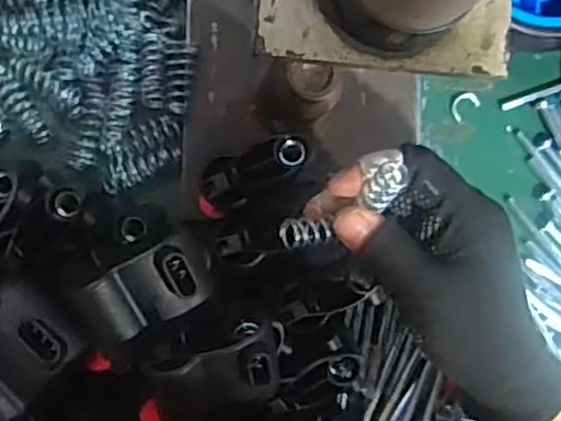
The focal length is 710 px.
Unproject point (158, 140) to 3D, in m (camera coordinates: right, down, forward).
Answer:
(-0.071, -0.041, 0.412)

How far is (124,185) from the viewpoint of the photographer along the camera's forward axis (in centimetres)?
41.0

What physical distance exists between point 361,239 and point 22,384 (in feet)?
0.55

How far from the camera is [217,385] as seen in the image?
33.8 centimetres

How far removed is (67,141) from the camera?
412 millimetres

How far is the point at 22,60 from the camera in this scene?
40.1 centimetres

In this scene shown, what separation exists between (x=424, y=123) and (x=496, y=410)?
19.1cm

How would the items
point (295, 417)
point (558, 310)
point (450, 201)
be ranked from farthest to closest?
point (558, 310) → point (295, 417) → point (450, 201)

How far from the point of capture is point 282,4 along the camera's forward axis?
0.23 meters

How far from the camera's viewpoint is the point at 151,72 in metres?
0.41

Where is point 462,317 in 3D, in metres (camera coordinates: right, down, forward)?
(0.084, 0.049, 0.324)

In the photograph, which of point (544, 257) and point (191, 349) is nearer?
point (191, 349)

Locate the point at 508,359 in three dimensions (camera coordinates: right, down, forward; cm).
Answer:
(10.5, 6.8, 32.2)

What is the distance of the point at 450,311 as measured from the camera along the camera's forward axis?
12.76 inches

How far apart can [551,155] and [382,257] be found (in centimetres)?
19.3

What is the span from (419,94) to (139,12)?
0.580 ft

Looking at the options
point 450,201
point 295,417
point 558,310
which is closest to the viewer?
point 450,201

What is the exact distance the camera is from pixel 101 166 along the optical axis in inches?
16.15

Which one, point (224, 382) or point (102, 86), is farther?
point (102, 86)

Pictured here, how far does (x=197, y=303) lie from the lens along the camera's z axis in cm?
35.2

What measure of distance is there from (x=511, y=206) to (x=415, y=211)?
15.6cm

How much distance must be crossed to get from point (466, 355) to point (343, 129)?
16.3 centimetres

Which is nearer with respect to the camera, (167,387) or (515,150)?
(167,387)
